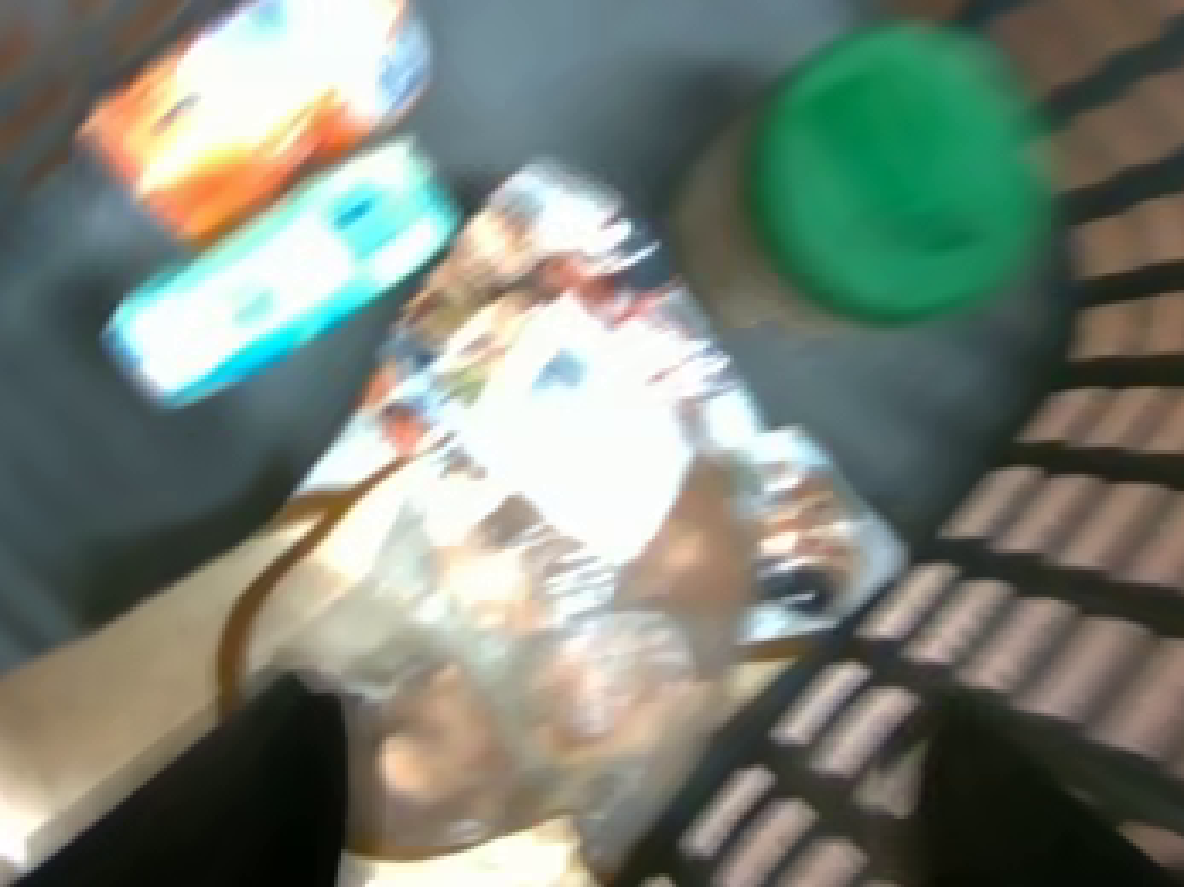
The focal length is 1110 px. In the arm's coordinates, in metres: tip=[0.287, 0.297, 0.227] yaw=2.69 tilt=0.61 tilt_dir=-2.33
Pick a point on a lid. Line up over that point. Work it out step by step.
Lid: pixel (899, 185)
Spot straight below the gripper: (465, 575)
Error right in the image: about 0.091 m
Error up in the image: about 0.087 m
Image right, in the arm's axes = (cos(yaw), sin(yaw)) = (cos(2.69), sin(2.69)) = (-0.900, 0.436)
Image up, in the arm's axes = (-sin(yaw), cos(yaw)) = (-0.436, -0.900)
Move = error right * image right + error up * image up = 0.091 * (-0.900, 0.436) + 0.087 * (-0.436, -0.900) = (-0.120, -0.039) m
Goal = tip + move = (0.287, 0.297) + (-0.120, -0.039) = (0.167, 0.258) m
Distance to move = sqrt((-0.120)^2 + (-0.039)^2) = 0.126 m
Lined up before the move (within 0.02 m)? 0.126 >= 0.02, so no
